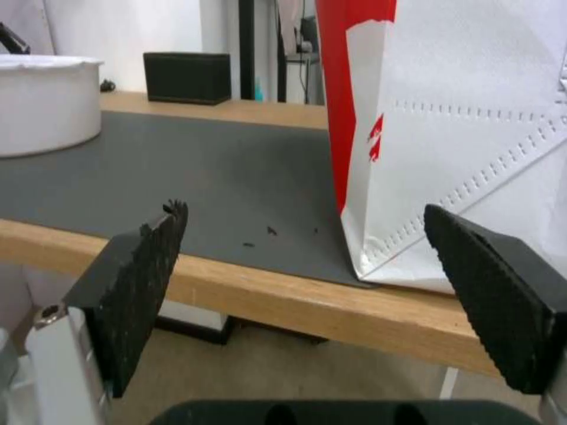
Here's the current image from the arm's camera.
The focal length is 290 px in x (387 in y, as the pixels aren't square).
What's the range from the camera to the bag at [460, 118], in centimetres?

17.8 centimetres

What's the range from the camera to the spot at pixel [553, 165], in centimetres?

16.9 centimetres

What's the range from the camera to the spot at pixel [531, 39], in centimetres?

15.8 centimetres

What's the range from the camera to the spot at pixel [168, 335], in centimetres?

122.8 centimetres

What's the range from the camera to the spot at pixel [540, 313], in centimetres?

7.2 centimetres

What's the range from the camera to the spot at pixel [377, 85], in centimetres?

19.0 centimetres

